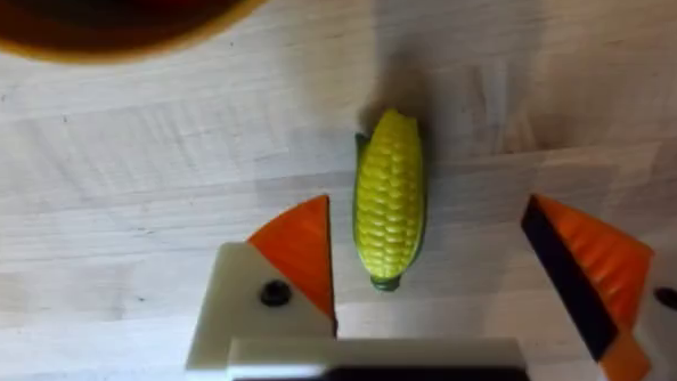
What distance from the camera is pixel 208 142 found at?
8.20 inches

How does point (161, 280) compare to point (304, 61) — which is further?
point (161, 280)

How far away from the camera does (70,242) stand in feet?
0.790

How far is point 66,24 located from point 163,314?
20.6cm

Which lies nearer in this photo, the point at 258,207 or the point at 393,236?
the point at 393,236

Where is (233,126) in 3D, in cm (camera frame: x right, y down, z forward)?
(-5.2, -3.2, 20.4)

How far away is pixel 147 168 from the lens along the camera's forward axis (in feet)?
0.709

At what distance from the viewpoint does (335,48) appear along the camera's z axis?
0.186 meters

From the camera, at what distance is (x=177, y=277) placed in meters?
0.252

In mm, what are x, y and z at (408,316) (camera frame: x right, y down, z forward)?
(44, 79, 261)

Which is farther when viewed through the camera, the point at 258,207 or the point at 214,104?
the point at 258,207

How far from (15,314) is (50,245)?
0.072m

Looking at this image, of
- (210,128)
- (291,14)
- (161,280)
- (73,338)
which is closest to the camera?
(291,14)

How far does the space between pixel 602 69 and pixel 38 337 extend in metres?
0.371

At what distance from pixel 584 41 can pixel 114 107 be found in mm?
218

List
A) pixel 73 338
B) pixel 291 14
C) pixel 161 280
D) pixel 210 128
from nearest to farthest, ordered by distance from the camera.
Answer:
pixel 291 14 → pixel 210 128 → pixel 161 280 → pixel 73 338

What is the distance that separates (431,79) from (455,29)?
2.3cm

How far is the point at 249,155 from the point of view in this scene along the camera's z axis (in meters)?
0.212

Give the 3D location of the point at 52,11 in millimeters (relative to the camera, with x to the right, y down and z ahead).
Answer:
(-77, -48, 110)

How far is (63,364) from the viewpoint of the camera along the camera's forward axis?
11.55 inches

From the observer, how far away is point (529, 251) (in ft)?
0.771

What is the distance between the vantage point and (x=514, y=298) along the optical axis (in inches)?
9.91

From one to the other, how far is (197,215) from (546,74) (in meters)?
0.188
